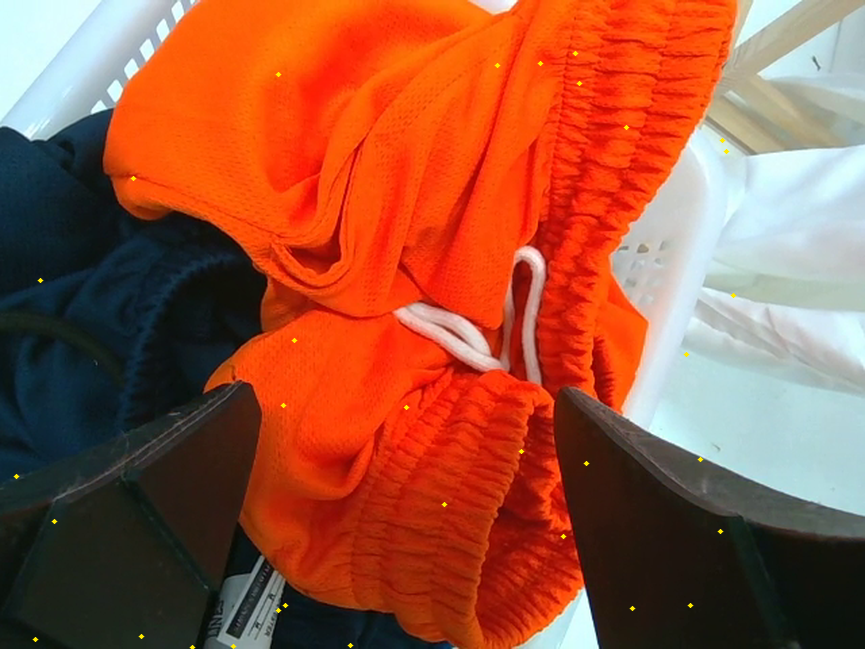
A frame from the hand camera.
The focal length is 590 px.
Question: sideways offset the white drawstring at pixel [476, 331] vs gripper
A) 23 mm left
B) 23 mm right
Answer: B) 23 mm right

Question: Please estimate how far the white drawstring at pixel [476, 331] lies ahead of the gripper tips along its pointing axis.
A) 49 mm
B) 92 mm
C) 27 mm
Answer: A) 49 mm

